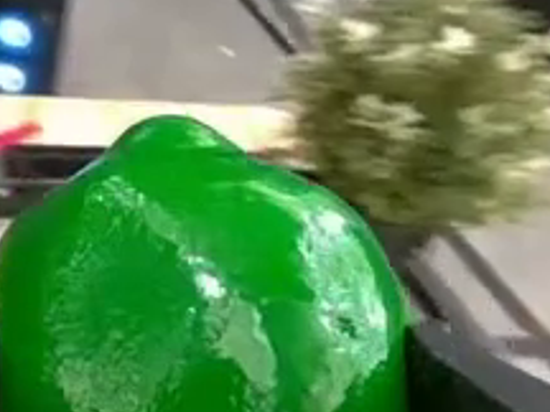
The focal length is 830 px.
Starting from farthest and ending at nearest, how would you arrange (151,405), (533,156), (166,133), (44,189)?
(44,189) → (533,156) → (166,133) → (151,405)

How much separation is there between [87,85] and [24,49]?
18.65 inches

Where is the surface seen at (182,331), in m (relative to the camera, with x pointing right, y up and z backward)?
(-0.010, -0.014, -0.090)

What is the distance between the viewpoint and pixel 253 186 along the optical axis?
10.1 centimetres

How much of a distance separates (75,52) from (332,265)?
2743 mm

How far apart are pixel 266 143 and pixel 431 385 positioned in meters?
0.632

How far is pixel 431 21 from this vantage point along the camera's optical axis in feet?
1.571

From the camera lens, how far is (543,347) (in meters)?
2.046

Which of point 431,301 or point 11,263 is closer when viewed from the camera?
point 11,263

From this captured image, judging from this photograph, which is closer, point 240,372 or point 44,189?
point 240,372

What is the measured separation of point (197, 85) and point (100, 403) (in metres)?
2.655

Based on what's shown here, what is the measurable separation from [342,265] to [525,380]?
0.023 m

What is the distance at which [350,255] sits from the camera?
0.102 m

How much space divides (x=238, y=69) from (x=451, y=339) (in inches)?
111.76

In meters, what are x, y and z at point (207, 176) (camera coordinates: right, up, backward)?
(-0.008, 0.004, -0.100)

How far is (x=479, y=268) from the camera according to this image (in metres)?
2.268

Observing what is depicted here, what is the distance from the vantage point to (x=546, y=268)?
2360mm

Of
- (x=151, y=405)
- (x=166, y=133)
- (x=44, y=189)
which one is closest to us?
(x=151, y=405)

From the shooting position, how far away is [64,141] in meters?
0.630

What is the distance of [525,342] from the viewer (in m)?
2.045

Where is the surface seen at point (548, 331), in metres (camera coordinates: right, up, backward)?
(0.644, -0.305, -2.107)

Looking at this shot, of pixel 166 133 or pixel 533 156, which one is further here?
pixel 533 156

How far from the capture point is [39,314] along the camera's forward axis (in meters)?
0.092
